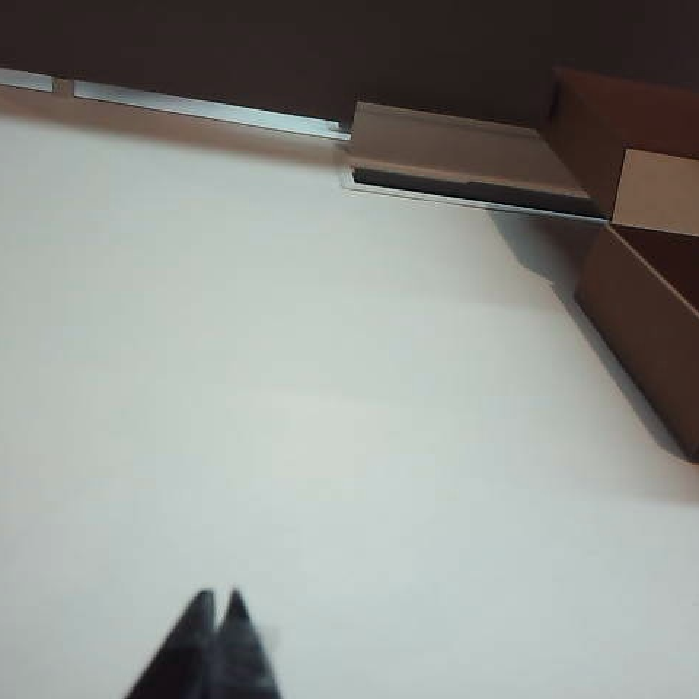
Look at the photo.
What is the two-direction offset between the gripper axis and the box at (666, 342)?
right: 9.3 in, then down: 4.3 in
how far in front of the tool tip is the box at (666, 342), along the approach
11.4 in
